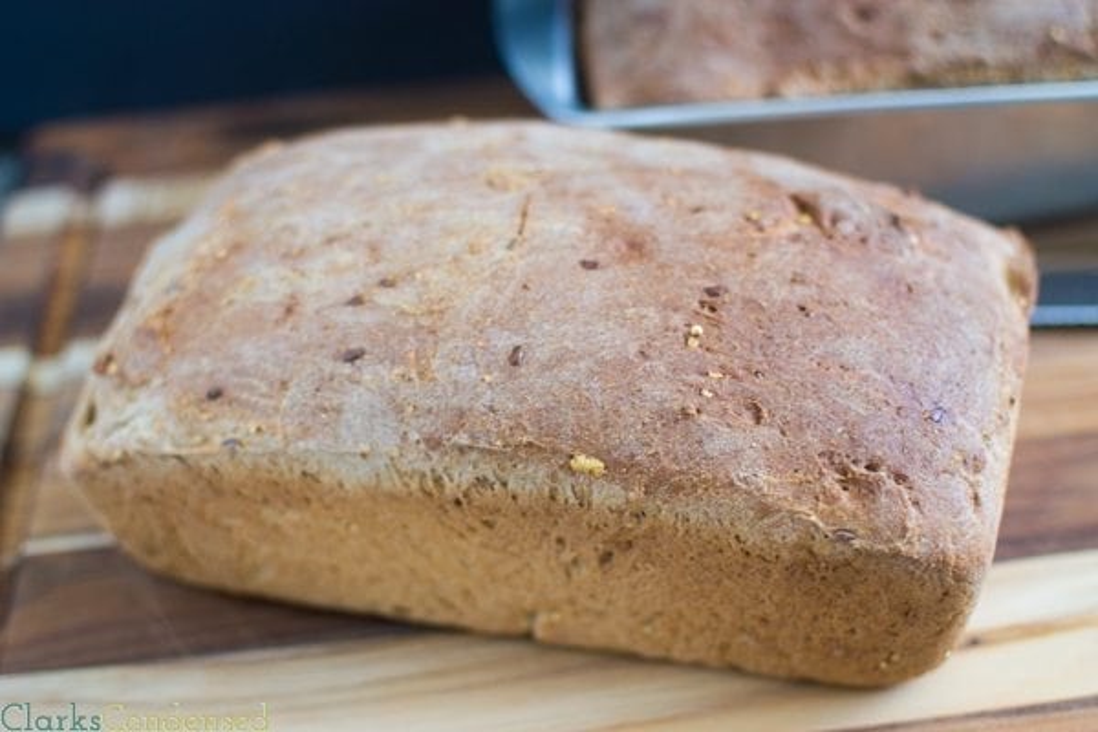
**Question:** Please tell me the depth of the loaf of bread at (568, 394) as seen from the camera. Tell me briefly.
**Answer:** Looks like 39.1 centimetres.

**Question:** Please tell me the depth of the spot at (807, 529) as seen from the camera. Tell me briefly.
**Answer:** Looks like 38.0 centimetres.

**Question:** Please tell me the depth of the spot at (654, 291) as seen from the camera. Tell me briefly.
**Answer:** Looks like 40.7 centimetres.

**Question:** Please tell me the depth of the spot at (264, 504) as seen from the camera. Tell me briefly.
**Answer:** Looks like 41.5 centimetres.

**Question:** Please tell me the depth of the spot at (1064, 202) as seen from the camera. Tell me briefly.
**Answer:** Looks like 52.8 centimetres.

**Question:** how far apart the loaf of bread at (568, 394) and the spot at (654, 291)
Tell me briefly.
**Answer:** approx 3.4 centimetres

